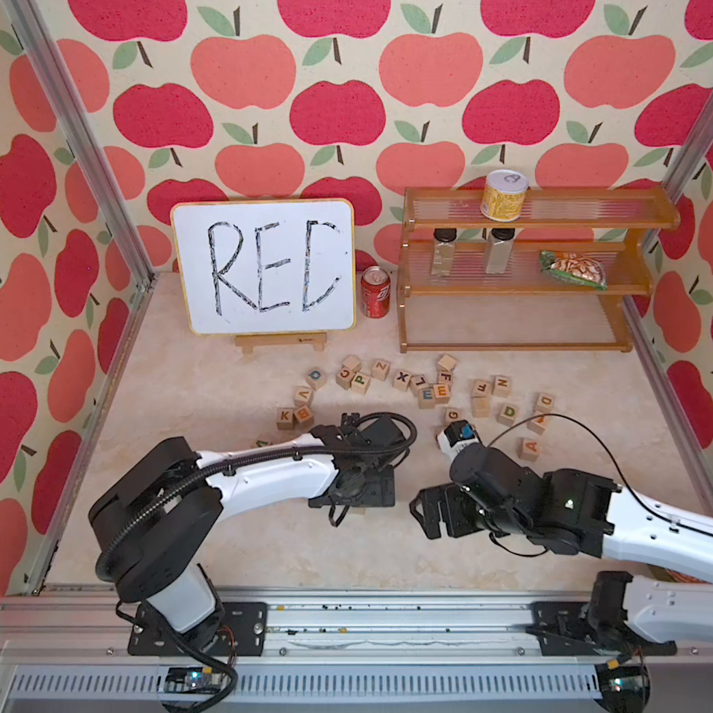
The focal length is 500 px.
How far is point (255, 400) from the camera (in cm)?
101.8
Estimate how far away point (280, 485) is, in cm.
53.7
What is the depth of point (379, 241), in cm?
119.0
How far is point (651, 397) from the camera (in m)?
1.013
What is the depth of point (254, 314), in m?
1.035
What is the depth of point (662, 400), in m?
1.032
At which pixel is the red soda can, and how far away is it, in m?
(376, 284), 1.066 m
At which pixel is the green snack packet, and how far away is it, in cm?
(585, 270), 95.2 cm
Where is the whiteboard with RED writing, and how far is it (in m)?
(254, 267), 0.992 m
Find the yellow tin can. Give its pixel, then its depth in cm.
(501, 202), 88.3 cm
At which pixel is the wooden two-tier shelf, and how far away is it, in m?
(561, 276), 0.965 m
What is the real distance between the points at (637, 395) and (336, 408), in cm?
61.2
